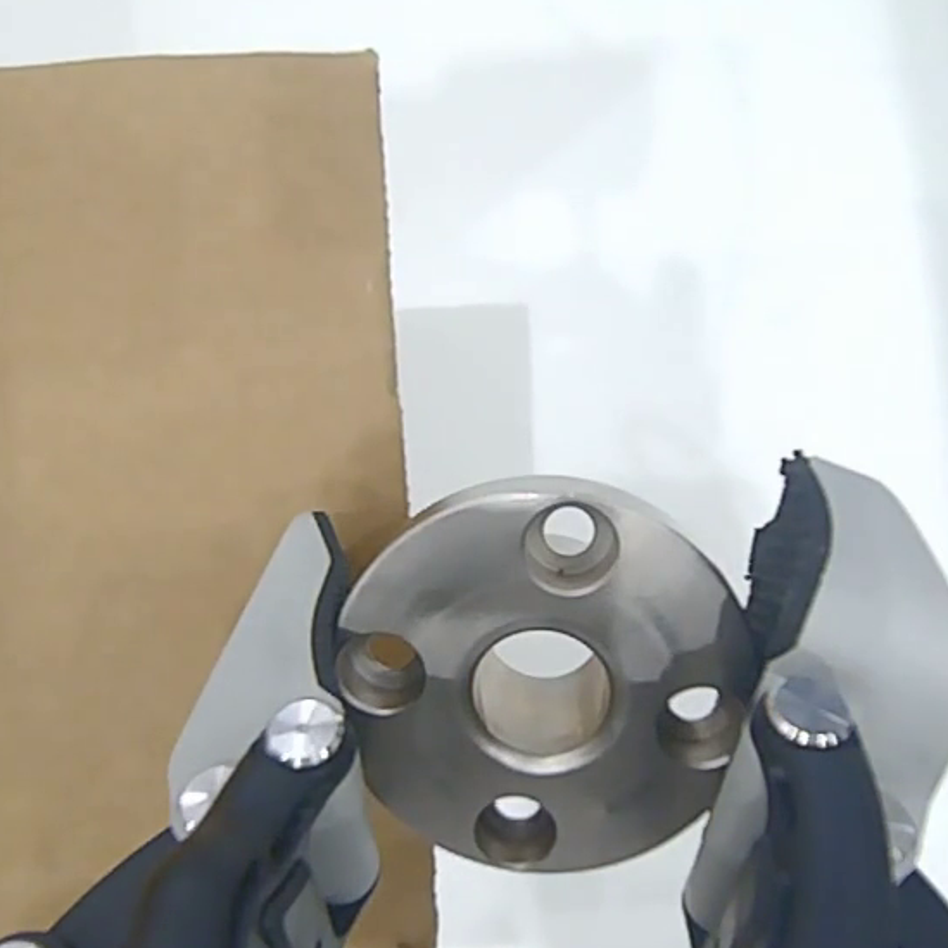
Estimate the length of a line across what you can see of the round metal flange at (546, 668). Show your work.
Actual size ≈ 5.6 cm
Edge pixels: (491, 483), (604, 864)
Size in the image = √((604 - 491)² + (864 - 483)²) = 397 px
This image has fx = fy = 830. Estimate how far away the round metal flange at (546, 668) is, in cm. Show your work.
Depth = focal length × actual size / size in the image = 830 × 5.6 / 397 = 11.7 cm
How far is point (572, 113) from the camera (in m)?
0.271
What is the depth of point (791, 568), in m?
0.107
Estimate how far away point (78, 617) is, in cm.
13.7
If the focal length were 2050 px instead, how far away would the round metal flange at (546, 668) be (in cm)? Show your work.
Depth = focal length × actual size / size in the image = 2050 × 5.6 / 397 = 28.9 cm
